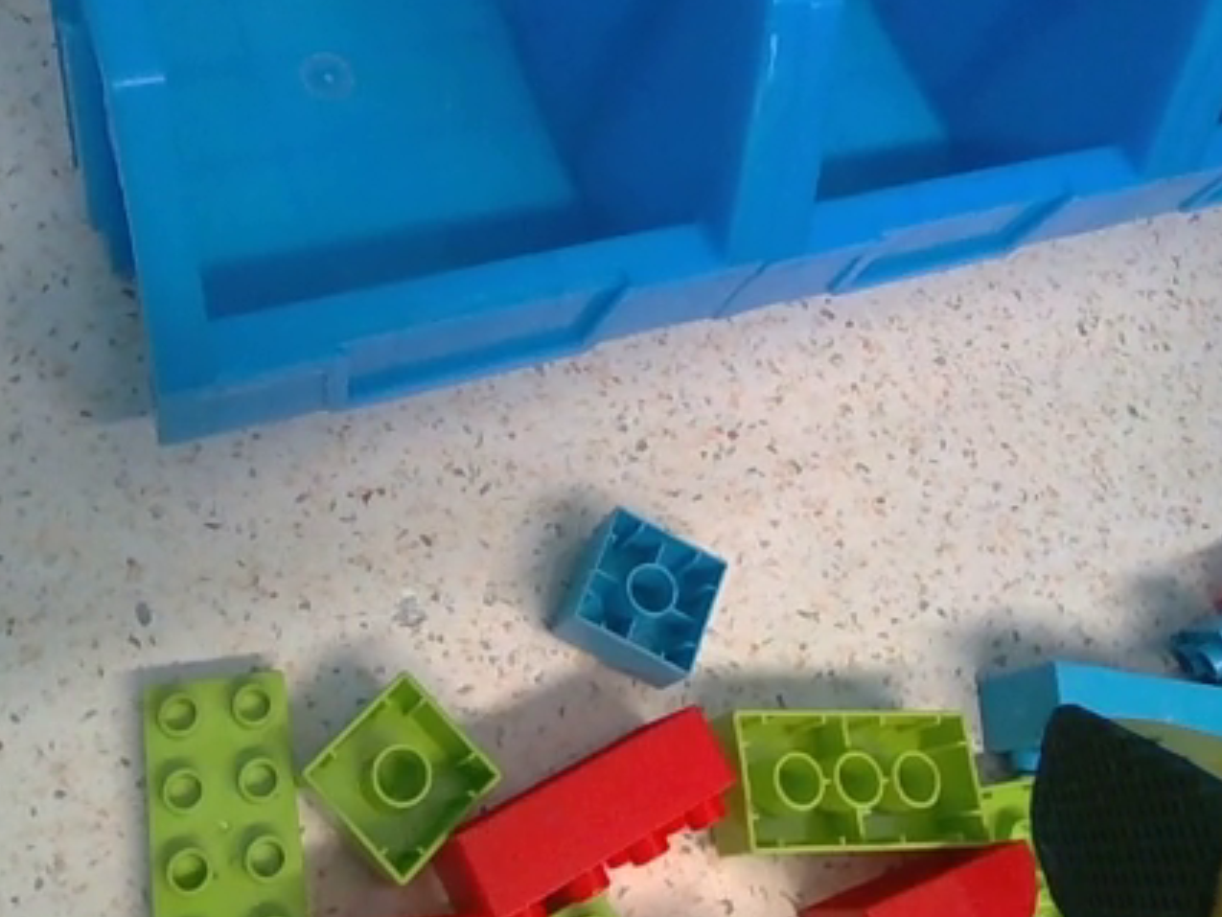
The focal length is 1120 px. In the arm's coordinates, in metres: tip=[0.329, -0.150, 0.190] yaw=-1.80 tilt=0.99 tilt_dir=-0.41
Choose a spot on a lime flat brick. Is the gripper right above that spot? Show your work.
Lime flat brick: pixel (217, 823)
Spot straight below the gripper: (290, 884)
Offset right in the picture: about -0.016 m
Offset up in the picture: about 0.012 m
Picture right, in the arm's axes = (cos(yaw), sin(yaw)) = (cos(-1.80), sin(-1.80)) = (-0.227, -0.974)
Picture up, in the arm's axes = (-sin(yaw), cos(yaw)) = (0.974, -0.227)
Move = offset right * picture right + offset up * picture up = -0.016 * (-0.227, -0.974) + 0.012 * (0.974, -0.227) = (0.015, 0.013) m
New position = tip + move = (0.329, -0.150) + (0.015, 0.013) = (0.344, -0.137) m
Length of the move = sqrt(0.015^2 + 0.013^2) = 0.01985 m
Lined up (within 0.02 m)? 0.01985 < 0.02, so yes
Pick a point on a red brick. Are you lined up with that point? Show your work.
Red brick: pixel (590, 814)
Spot straight below the gripper: (290, 884)
Offset right in the picture: about 0.060 m
Offset up in the picture: about 0.014 m
Picture right, in the arm's axes = (cos(yaw), sin(yaw)) = (cos(-1.80), sin(-1.80)) = (-0.227, -0.974)
Picture up, in the arm's axes = (-sin(yaw), cos(yaw)) = (0.974, -0.227)
Move = offset right * picture right + offset up * picture up = 0.060 * (-0.227, -0.974) + 0.014 * (0.974, -0.227) = (0.000, -0.062) m
New position = tip + move = (0.329, -0.150) + (0.000, -0.062) = (0.329, -0.212) m
Length of the move = sqrt(0.000^2 + (-0.062)^2) = 0.062 m
Lined up (within 0.02 m)? 0.062 >= 0.02, so no
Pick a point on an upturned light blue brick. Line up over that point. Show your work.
Upturned light blue brick: pixel (642, 593)
Spot straight below the gripper: (290, 884)
Offset right in the picture: about 0.081 m
Offset up in the picture: about 0.069 m
Picture right, in the arm's axes = (cos(yaw), sin(yaw)) = (cos(-1.80), sin(-1.80)) = (-0.227, -0.974)
Picture up, in the arm's axes = (-sin(yaw), cos(yaw)) = (0.974, -0.227)
Move = offset right * picture right + offset up * picture up = 0.081 * (-0.227, -0.974) + 0.069 * (0.974, -0.227) = (0.049, -0.095) m
New position = tip + move = (0.329, -0.150) + (0.049, -0.095) = (0.378, -0.245) m
Length of the move = sqrt(0.049^2 + (-0.095)^2) = 0.107 m
Already lined up (within 0.02 m)? 0.107 >= 0.02, so no
